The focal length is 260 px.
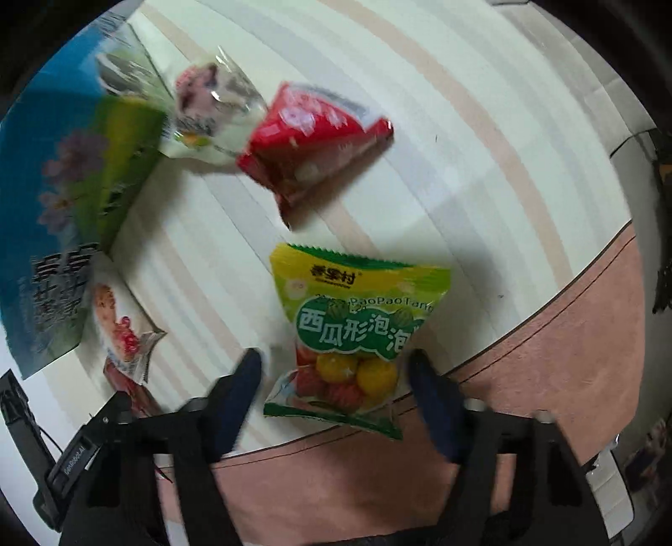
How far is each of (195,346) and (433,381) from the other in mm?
133

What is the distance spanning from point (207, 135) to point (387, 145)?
0.083m

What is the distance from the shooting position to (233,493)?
0.199 m

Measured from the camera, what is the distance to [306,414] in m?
0.103

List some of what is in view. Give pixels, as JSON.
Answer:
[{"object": "soft candy bag", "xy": [355, 336]}]

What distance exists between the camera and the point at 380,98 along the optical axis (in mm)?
89

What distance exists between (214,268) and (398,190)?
0.314ft

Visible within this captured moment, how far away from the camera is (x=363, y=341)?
0.102 metres

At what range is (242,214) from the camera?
0.113 meters

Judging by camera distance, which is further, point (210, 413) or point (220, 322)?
point (220, 322)

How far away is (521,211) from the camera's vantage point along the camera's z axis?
0.091m

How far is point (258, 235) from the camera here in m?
0.114

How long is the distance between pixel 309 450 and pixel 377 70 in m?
0.221

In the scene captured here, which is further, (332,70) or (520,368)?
(520,368)

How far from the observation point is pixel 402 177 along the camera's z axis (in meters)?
0.098

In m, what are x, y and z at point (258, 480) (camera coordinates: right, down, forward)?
(-0.070, 0.177, 0.178)

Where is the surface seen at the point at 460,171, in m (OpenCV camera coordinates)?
(0.053, -0.047, 0.093)

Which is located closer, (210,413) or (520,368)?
(210,413)
